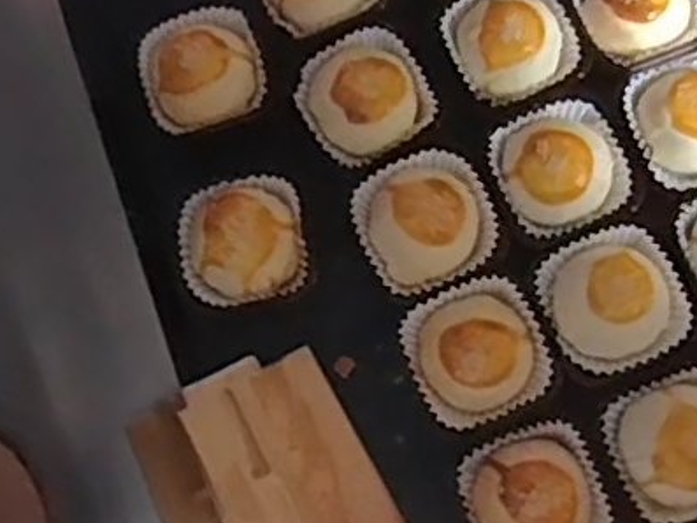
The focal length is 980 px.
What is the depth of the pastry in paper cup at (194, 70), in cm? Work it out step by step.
Endpoints: (142, 85), (259, 50)
Physical size ≈ 6.9 cm
Size in the image = √((259 − 142)² + (85 − 50)²) = 122 px
Depth = focal length × physical size ÷ size in the image = 980 × 6.9 ÷ 122 = 55.4 cm
